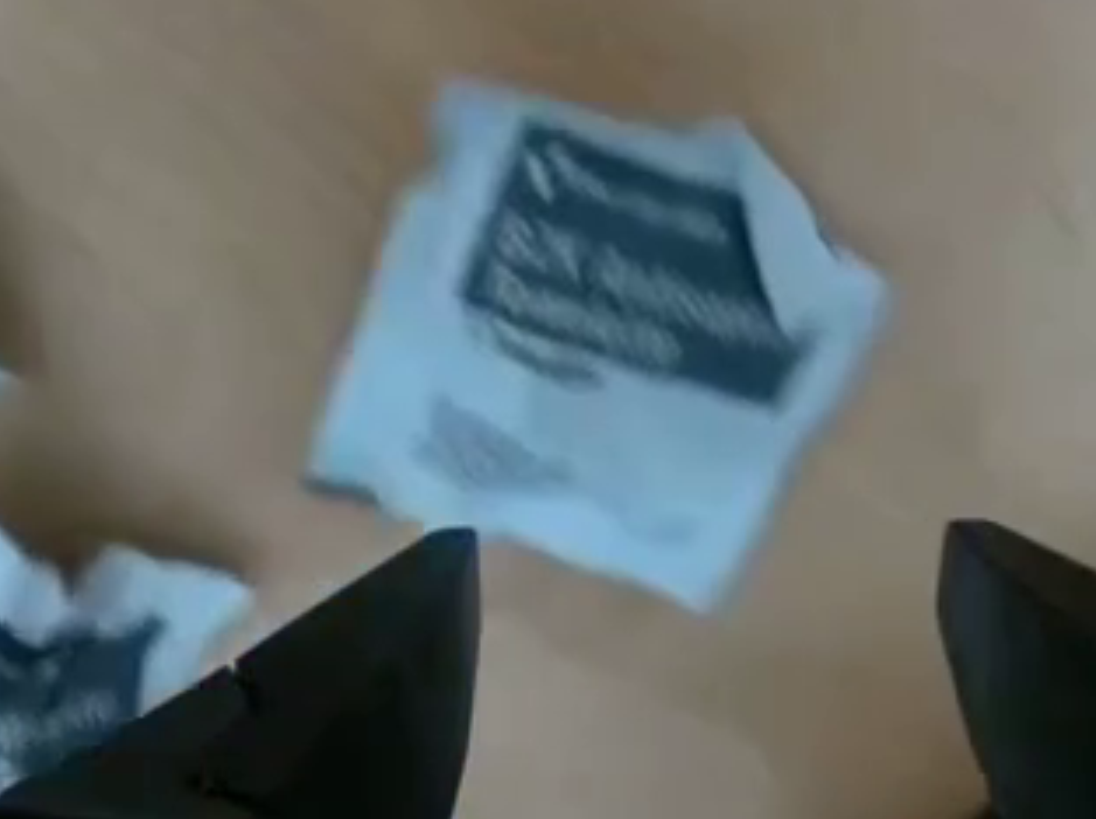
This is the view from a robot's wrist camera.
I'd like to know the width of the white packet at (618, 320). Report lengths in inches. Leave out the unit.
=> 2.0
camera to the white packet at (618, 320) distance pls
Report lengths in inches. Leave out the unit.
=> 4.5
